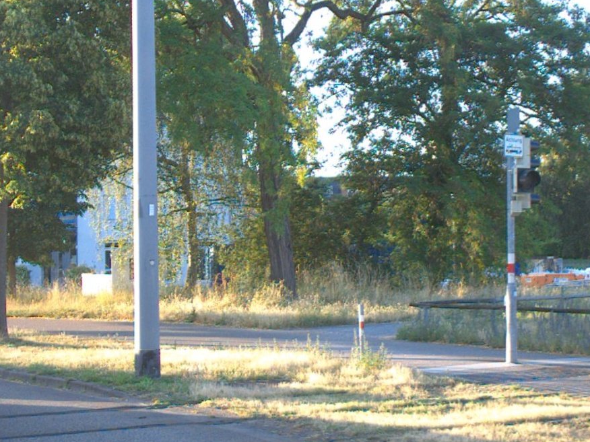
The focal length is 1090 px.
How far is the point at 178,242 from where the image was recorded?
38.2 meters

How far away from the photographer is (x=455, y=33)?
100ft

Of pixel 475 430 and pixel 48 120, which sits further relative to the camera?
pixel 48 120

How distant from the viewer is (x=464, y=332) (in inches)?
821

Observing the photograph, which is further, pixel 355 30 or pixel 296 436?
pixel 355 30

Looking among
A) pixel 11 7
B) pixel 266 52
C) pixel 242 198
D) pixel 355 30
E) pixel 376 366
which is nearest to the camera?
pixel 376 366

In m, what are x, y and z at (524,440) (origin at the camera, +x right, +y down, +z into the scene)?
(2.04, 1.86, 9.63)

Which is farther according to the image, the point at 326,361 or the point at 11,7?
the point at 11,7

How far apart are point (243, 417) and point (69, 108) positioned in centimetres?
928

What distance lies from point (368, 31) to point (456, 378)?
21.4 meters

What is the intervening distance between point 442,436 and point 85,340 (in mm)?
13417

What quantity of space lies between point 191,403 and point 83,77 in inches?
353

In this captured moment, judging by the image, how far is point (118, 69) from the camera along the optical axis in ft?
69.9

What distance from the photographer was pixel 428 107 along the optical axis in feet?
120

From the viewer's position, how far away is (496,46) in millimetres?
33019

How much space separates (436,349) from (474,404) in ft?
22.1

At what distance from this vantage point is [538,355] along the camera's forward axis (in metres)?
17.9

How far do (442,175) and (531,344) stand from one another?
1704 centimetres

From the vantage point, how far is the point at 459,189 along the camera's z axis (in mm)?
33938

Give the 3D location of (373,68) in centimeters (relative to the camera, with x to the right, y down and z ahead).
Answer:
(265, -491, 3693)

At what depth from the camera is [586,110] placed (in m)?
34.5

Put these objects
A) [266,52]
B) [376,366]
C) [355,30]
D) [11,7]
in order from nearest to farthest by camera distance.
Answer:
1. [376,366]
2. [11,7]
3. [266,52]
4. [355,30]

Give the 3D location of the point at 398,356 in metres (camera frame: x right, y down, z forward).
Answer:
(1.70, 2.13, 17.89)
